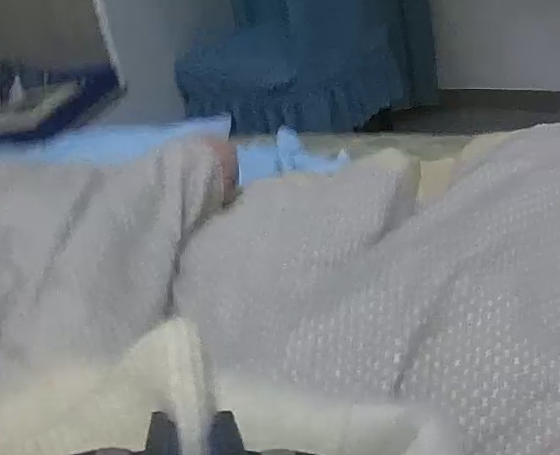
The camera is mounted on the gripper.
Between the bedcover located at [558, 345] and the blue covered chair located at [304, 48], what's the distance? Round it. Don't use digits.
forty-six inches
How far away does the light blue cloth located at [287, 154] sit from the point where this was shot? Round it. Don't use digits.
twenty-two inches
From where the camera stands, is the bedcover located at [558, 345] or the spot at [532, 215] closer?
the bedcover located at [558, 345]
